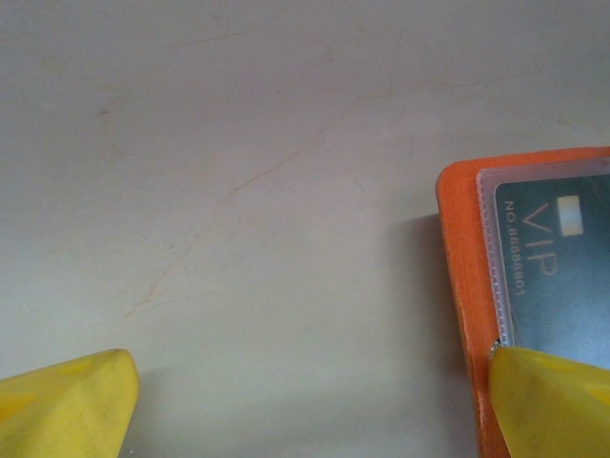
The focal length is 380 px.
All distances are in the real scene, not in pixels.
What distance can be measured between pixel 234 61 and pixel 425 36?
0.064m

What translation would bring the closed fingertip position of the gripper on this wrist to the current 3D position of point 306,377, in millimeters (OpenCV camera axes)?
(-1, 10, 19)

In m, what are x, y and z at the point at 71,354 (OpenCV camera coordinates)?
(-0.067, 0.036, 0.106)

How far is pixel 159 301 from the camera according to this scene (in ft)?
0.359

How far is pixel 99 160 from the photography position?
110 mm

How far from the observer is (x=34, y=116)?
0.109 metres

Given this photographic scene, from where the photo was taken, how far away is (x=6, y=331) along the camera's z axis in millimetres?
105

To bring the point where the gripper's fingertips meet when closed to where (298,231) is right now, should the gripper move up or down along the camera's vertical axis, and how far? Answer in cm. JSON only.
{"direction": "up", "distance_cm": 3.4}

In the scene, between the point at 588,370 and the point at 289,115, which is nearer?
the point at 588,370

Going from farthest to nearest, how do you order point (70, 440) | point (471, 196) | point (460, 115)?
point (460, 115), point (471, 196), point (70, 440)

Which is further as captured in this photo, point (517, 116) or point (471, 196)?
point (517, 116)

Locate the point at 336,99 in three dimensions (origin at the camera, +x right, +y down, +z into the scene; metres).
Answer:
(0.010, -0.041, 0.119)

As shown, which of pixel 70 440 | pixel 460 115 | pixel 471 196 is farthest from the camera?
pixel 460 115

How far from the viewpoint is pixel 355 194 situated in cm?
11.8

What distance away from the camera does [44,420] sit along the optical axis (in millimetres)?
64

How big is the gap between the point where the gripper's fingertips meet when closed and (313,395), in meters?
0.025

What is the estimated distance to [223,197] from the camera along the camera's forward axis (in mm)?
113

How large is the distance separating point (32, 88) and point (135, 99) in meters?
0.029

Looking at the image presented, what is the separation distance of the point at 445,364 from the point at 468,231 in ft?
0.154

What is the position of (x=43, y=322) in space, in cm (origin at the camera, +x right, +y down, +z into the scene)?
(-7.5, 2.7, 10.6)

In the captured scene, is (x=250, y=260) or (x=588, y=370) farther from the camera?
(x=250, y=260)

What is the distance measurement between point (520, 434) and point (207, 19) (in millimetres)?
140

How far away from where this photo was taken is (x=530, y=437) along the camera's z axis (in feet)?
0.255

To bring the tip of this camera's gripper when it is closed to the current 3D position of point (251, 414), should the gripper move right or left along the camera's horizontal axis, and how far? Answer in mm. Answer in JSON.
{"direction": "left", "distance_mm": 18}

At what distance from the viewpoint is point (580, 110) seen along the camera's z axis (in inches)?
5.06

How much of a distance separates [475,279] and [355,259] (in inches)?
1.38

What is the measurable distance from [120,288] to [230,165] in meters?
0.048
